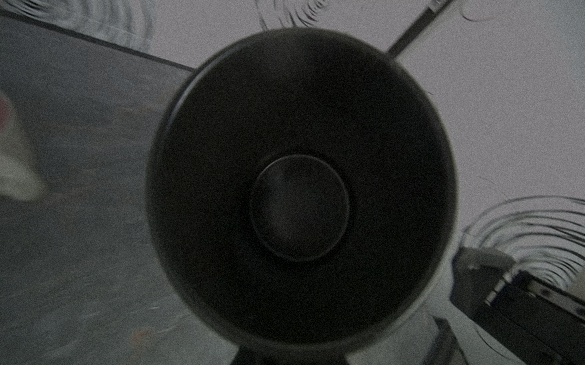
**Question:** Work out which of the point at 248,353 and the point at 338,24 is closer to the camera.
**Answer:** Of the point at 248,353 and the point at 338,24, the shallower in depth is the point at 248,353.

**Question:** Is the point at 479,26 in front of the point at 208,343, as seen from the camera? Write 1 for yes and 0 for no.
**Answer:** 0

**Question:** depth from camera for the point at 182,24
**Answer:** The distance from the camera to the point at 182,24 is 41.2 centimeters.

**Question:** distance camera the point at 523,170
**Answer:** The estimated depth of the point at 523,170 from the camera is 47.1 centimeters.

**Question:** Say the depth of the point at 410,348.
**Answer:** The camera sees the point at 410,348 at a depth of 45.1 centimeters.

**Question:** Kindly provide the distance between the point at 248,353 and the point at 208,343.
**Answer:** The point at 208,343 lies at a distance from the point at 248,353 of about 25.4 centimeters.

